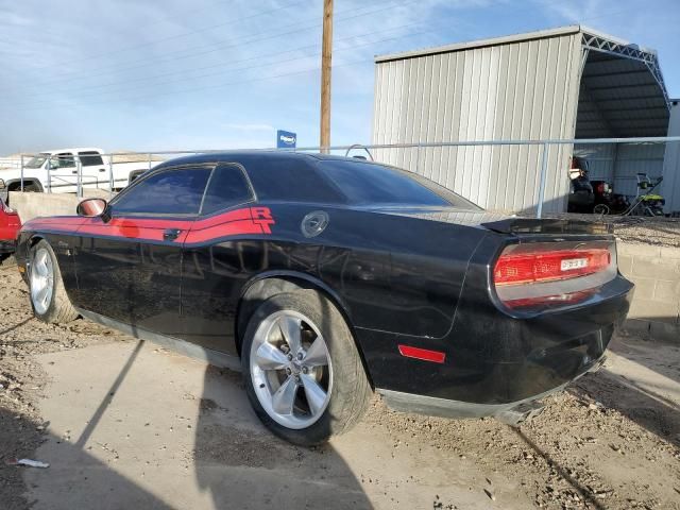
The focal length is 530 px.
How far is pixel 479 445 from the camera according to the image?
2.89 meters

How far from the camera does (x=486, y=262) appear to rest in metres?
2.16

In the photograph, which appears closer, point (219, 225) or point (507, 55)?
point (219, 225)

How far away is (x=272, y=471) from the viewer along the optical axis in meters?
2.54

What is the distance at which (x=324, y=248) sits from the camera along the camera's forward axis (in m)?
2.61

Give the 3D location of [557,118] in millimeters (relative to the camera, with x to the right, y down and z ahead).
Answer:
(5239, -3292, 12898)

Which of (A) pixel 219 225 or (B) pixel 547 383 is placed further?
(A) pixel 219 225

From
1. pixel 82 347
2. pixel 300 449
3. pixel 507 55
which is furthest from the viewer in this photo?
pixel 507 55

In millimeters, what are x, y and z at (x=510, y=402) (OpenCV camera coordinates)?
(726, 626, 2277)

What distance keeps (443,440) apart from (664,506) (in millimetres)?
1038

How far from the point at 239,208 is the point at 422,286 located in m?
1.33

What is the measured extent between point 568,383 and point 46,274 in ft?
13.8

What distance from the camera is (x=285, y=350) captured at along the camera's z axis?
2.88 m

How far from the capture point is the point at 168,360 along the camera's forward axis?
3975 mm

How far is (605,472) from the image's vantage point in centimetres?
266

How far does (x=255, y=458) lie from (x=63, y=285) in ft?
8.78

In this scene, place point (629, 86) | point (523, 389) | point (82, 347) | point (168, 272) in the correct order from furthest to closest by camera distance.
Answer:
1. point (629, 86)
2. point (82, 347)
3. point (168, 272)
4. point (523, 389)

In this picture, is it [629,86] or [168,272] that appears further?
[629,86]

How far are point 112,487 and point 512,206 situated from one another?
12695mm

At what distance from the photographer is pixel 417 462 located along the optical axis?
2.68 m

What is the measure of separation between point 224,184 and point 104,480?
179 centimetres

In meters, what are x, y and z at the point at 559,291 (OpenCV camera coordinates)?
(1.00, 0.17, 2.43)

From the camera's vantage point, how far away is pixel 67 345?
4188 mm
